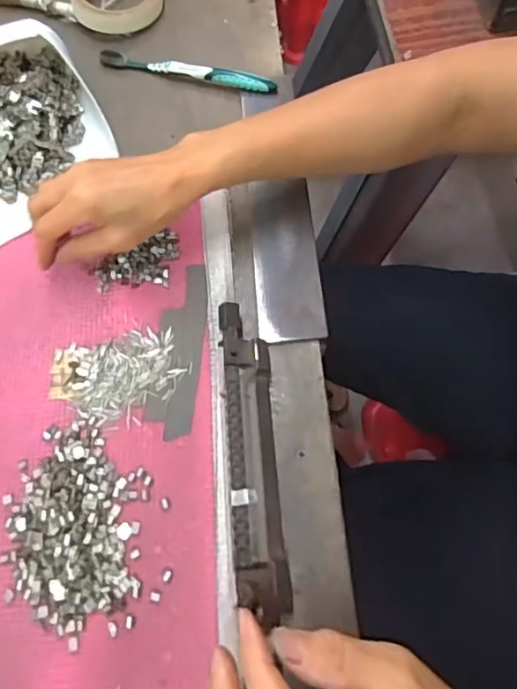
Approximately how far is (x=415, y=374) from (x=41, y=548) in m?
0.385

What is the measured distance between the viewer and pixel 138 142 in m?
0.465

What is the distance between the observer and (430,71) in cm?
35.5

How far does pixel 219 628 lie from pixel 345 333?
312 mm

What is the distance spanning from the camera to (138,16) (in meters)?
0.481

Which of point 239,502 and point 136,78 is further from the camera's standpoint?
point 136,78

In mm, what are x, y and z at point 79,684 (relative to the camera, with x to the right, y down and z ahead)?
(-106, 179, 372)

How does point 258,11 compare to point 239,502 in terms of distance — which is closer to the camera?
point 239,502

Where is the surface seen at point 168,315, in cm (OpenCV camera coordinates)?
(-7.0, -2.7, 41.8)

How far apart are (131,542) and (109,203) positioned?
212mm

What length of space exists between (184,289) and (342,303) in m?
0.231

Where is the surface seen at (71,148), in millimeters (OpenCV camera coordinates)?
(-173, -179, 459)

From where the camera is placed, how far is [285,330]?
41.5 centimetres

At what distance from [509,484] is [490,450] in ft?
0.099

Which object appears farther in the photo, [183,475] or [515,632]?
[515,632]

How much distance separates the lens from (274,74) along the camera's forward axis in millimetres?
469

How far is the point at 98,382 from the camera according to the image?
1.337 ft

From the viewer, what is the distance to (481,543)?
1.842 feet

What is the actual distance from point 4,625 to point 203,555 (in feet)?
0.410

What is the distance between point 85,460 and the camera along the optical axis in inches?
15.50

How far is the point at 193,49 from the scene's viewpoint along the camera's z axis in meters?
0.479
